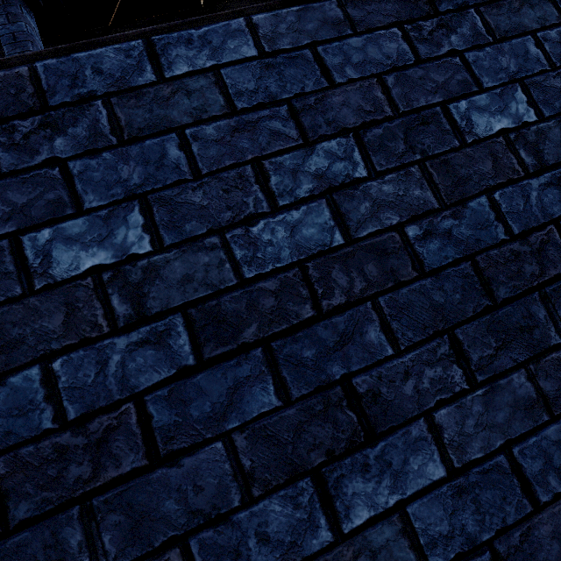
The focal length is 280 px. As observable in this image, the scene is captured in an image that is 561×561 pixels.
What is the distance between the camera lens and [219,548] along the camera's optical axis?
72 cm

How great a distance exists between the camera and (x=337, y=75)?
1029 mm

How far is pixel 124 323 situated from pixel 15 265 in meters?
0.35

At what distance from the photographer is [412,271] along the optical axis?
919 mm

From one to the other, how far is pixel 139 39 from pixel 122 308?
0.93 meters

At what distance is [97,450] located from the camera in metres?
0.74

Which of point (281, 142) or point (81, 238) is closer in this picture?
point (81, 238)

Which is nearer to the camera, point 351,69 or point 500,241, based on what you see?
point 500,241

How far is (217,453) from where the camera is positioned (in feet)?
2.51

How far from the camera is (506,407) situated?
869 millimetres

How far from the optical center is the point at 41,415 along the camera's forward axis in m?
0.74

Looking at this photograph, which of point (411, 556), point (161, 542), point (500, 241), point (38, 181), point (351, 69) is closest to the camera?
point (161, 542)

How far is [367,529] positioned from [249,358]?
0.56 m

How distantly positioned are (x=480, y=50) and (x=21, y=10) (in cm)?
559

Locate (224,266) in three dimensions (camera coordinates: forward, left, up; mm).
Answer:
(860, 171, 44)

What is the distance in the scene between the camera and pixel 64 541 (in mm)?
694

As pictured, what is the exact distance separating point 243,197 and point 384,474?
925 mm

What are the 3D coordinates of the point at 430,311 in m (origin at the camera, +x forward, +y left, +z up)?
(0.90, -0.48, -0.10)

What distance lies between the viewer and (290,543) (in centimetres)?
74

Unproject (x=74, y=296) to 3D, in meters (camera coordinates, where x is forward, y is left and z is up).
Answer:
(0.80, 0.59, -0.05)

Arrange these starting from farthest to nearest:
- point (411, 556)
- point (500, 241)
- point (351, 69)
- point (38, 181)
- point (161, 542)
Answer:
point (351, 69)
point (500, 241)
point (38, 181)
point (411, 556)
point (161, 542)

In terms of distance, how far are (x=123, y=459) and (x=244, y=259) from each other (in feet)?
2.08

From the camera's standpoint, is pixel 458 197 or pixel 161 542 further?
pixel 458 197
